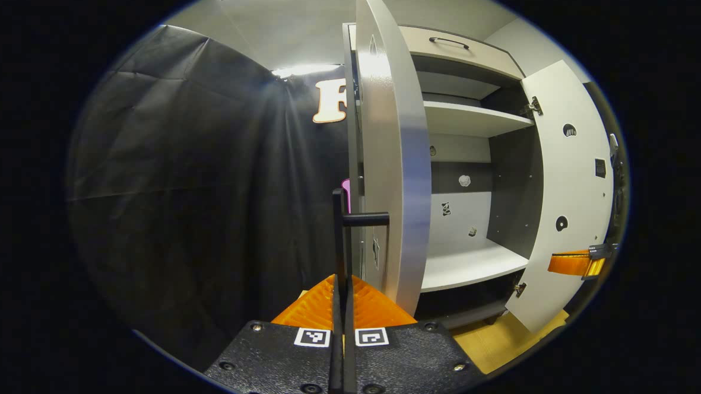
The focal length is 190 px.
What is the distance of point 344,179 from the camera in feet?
3.234

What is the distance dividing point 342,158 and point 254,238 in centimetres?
62.4

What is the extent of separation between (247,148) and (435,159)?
72.1cm

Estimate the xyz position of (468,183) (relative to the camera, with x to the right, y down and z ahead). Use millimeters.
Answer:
(428, -55, 595)

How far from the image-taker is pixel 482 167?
579 millimetres

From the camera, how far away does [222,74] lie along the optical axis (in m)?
0.437

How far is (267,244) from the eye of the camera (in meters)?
0.820

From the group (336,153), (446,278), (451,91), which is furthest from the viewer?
(336,153)

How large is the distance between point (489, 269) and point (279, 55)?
5.173 ft

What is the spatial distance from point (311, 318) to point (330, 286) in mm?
39

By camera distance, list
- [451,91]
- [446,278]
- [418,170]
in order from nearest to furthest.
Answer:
[418,170] → [446,278] → [451,91]

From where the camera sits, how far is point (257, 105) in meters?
0.703

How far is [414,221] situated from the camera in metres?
0.100

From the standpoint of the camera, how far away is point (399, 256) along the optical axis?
104 millimetres

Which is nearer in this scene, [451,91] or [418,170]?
[418,170]

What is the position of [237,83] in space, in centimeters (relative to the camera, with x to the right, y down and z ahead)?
(-45.2, -51.7, 53.1)

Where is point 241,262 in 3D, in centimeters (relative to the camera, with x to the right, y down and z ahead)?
(-41.8, 29.1, 60.5)

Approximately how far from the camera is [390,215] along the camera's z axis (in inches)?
4.95

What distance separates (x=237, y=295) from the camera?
21.49 inches

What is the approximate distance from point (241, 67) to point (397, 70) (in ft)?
2.765

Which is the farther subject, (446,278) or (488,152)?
(488,152)

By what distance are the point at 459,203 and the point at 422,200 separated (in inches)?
24.65

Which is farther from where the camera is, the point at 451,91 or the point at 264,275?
the point at 264,275
